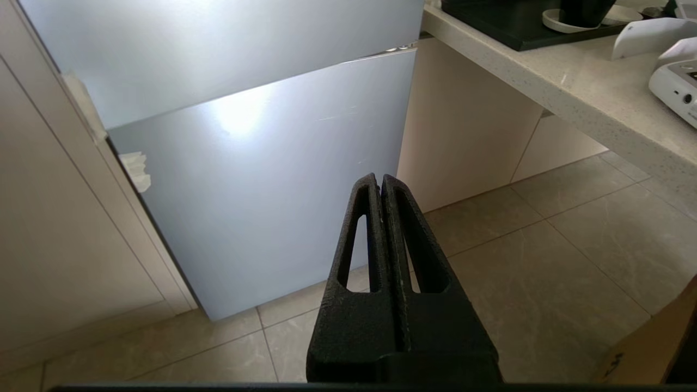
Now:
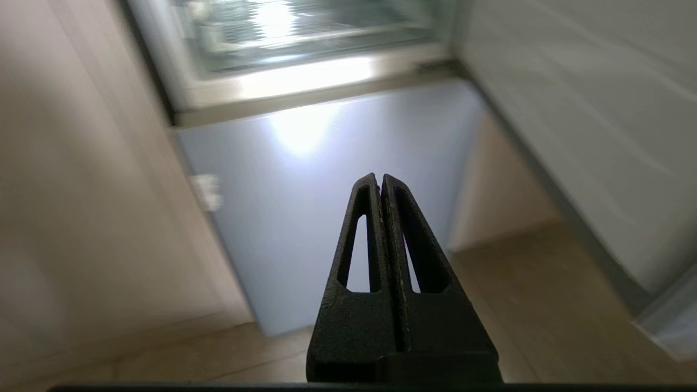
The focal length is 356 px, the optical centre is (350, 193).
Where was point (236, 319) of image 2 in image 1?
[177, 307]
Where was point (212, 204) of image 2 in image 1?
[140, 185]
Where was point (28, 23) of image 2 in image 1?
out of view
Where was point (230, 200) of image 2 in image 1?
[160, 179]
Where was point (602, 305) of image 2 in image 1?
[526, 267]
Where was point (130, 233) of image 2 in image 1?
[51, 222]
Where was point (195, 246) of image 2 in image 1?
[128, 233]
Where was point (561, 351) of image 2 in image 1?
[491, 311]
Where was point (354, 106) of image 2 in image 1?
[290, 82]
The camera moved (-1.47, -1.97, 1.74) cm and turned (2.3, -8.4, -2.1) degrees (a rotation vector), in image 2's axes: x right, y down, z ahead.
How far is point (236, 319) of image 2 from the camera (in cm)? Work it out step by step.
Same point in image 1: (177, 307)
Lens distortion: small
Corrected for the turn = (177, 307) rotated by (-2.3, 8.4, 2.1) degrees = (232, 311)
Parallax in y = 311 − 319 = -8 px, too small to triangulate
Estimated depth ≈ 112.9 cm
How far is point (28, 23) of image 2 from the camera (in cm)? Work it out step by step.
Same point in image 1: out of view, so can't triangulate
Estimated depth ≈ 52.3 cm
